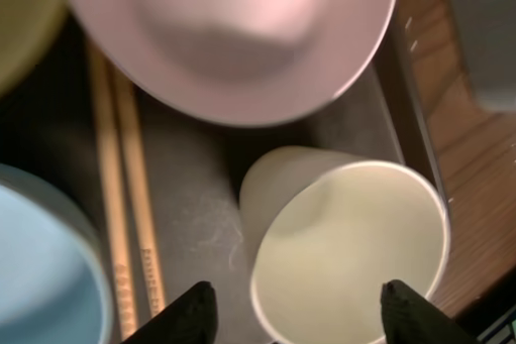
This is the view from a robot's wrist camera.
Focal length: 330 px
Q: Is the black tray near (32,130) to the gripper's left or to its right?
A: Left
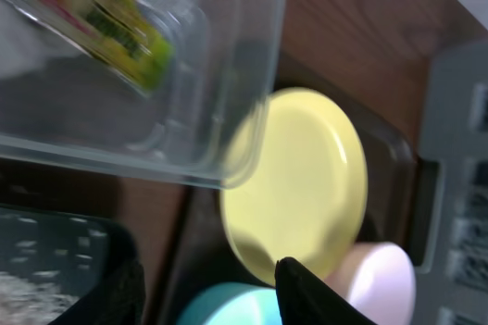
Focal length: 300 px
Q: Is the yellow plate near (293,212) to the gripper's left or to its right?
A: Right
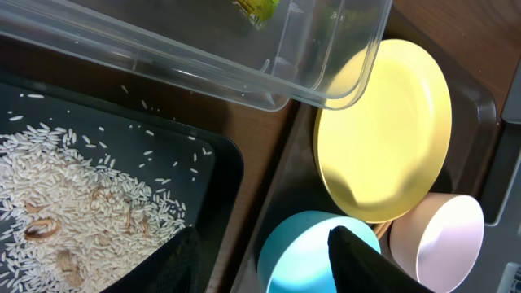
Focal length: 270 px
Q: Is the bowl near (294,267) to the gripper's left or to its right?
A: Right
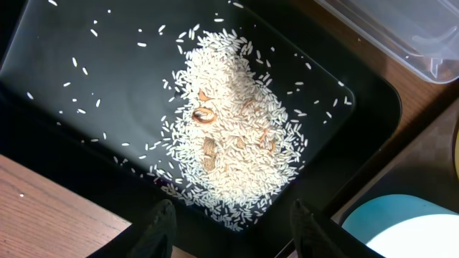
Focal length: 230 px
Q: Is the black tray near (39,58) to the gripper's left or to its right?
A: Left
